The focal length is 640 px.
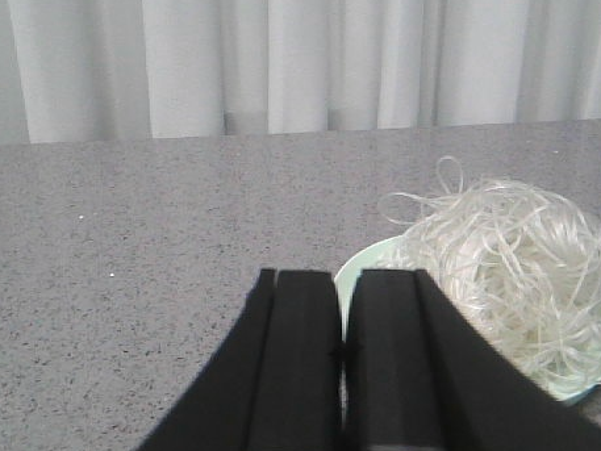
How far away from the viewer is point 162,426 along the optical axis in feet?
0.249

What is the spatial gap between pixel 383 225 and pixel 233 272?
0.145m

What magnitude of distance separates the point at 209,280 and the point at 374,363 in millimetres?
421

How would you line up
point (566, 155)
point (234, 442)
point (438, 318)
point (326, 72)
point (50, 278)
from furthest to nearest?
point (326, 72) → point (566, 155) → point (50, 278) → point (438, 318) → point (234, 442)

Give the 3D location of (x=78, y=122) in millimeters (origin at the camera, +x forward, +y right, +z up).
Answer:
(774, -260, 121)

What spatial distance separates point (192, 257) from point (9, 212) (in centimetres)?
19.5

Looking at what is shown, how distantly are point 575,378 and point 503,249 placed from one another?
0.287 feet

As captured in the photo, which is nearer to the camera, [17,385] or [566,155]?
[17,385]

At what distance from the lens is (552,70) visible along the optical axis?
78.8cm

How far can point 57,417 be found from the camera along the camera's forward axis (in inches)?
15.29

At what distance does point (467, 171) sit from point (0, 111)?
54.1cm

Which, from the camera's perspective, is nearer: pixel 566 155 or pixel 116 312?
pixel 116 312

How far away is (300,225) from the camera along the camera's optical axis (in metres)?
0.578

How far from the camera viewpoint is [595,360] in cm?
39.6

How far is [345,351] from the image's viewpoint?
10.5 cm

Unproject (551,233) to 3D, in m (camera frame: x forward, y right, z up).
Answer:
(0.391, 0.155, -0.005)

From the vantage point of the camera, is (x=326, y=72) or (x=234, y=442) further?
(x=326, y=72)

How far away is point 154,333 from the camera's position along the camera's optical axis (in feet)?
1.483

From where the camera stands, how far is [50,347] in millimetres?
442

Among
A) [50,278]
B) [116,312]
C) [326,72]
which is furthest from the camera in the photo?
[326,72]

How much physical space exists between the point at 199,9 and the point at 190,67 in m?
0.067

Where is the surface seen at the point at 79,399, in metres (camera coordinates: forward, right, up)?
(0.400, -0.128, -0.100)

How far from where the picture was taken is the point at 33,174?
68.8 cm
